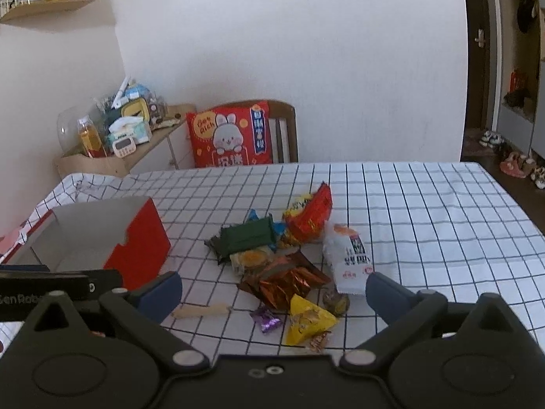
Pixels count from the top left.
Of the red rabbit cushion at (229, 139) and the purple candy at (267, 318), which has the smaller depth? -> That would be the purple candy.
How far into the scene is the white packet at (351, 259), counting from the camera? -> That's 37 cm.
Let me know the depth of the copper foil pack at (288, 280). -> Looks like 36 cm.
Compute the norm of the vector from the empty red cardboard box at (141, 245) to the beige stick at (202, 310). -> Estimated: 14 cm.
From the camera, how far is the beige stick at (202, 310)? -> About 38 cm from the camera.
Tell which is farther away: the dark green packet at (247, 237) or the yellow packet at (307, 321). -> The dark green packet is farther.
